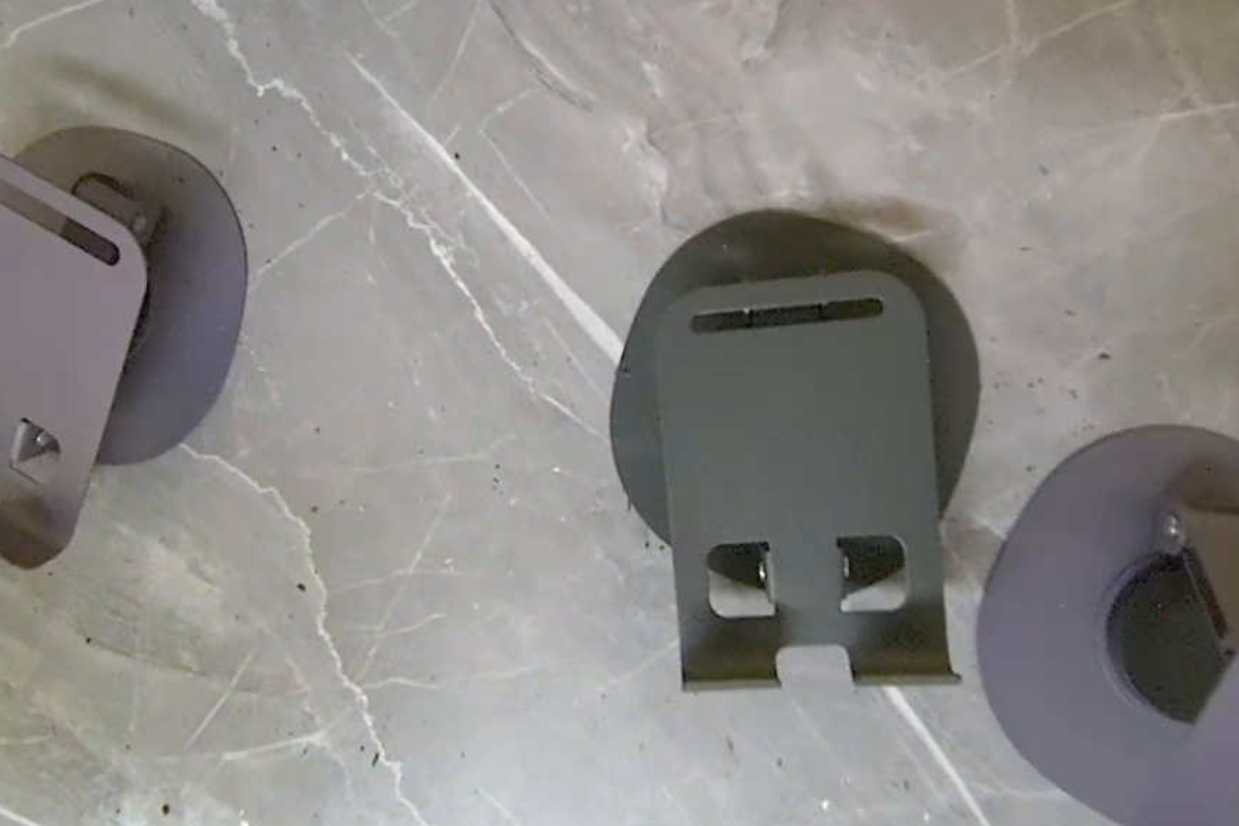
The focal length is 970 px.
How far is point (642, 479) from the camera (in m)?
0.239
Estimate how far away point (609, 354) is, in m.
0.240
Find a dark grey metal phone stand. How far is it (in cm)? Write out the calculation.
Location: (797, 350)
Edges: (613, 449), (964, 449)
Span in the image = 964 - 613 = 351 px
Actual span ~ 8.1 cm
Distance from the camera = focal length * actual span / span in the image = 970 * 8.1 / 351 = 22.4 cm
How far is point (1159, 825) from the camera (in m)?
0.162
